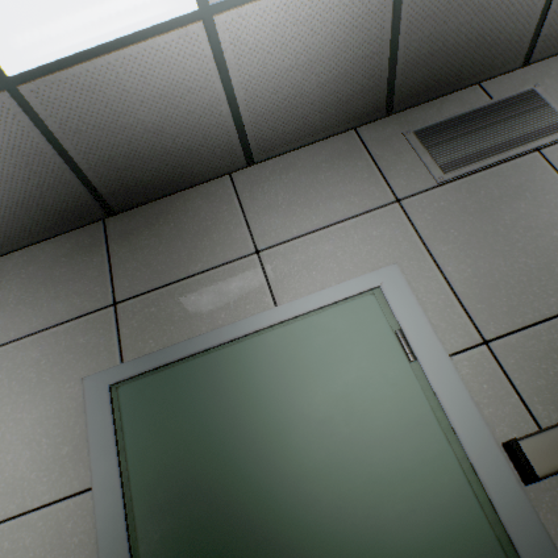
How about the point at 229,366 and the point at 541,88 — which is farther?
the point at 541,88

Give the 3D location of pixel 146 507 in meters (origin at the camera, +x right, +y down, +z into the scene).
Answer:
(-0.62, 1.08, 1.93)

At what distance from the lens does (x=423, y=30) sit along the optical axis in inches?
99.6

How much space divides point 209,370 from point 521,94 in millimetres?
2701

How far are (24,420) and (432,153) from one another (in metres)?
2.88

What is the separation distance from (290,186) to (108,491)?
204 centimetres

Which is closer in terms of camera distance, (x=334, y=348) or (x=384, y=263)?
(x=334, y=348)

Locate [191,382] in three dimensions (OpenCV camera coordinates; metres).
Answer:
(-0.46, 0.55, 2.21)

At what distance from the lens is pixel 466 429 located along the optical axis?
1.87 metres

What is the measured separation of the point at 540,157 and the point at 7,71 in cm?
292

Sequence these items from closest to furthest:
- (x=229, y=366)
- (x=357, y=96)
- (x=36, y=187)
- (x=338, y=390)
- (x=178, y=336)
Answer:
(x=338, y=390)
(x=229, y=366)
(x=178, y=336)
(x=36, y=187)
(x=357, y=96)

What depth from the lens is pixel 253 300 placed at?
242 cm

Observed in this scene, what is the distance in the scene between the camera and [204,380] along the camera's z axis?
2.20 m

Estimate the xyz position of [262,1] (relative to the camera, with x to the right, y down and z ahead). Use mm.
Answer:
(-77, -1338, 2142)

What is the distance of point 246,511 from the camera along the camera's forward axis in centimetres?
185

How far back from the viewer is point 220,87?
7.95 ft

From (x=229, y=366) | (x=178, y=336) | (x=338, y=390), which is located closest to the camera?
(x=338, y=390)

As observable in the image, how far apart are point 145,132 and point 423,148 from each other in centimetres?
172

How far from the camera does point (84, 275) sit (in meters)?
2.71

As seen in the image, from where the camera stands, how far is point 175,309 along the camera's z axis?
8.11 ft

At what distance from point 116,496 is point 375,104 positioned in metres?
2.75

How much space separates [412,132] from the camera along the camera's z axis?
9.37ft

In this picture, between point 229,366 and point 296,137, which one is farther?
point 296,137
